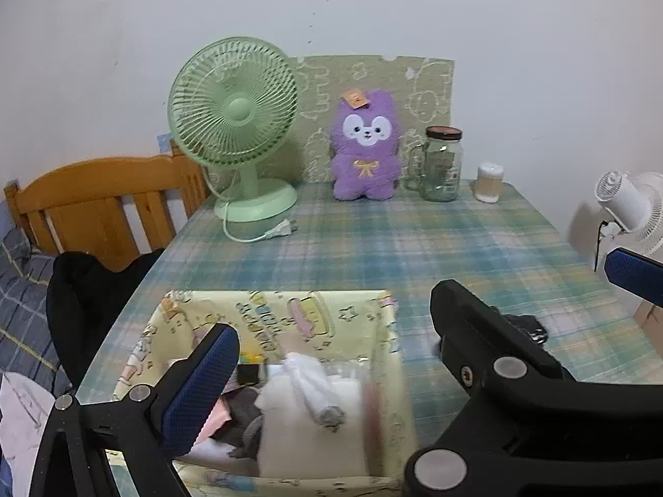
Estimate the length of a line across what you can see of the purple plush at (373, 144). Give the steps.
Actual size: about 12.6 cm
Opposite edges: (332, 145), (397, 144)
Size in pixels = sqrt((397 - 332)^2 + (145 - 144)^2) = 65 px
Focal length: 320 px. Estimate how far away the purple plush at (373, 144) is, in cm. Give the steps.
Distance from the camera = focal length * actual size / size in pixels = 320 * 12.6 / 65 = 62.0 cm
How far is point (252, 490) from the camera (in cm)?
11.2
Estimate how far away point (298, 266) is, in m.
0.433
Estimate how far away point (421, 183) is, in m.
0.619
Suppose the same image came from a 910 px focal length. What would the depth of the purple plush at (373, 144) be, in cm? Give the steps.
Distance from the camera = focal length * actual size / size in pixels = 910 * 12.6 / 65 = 176.4 cm
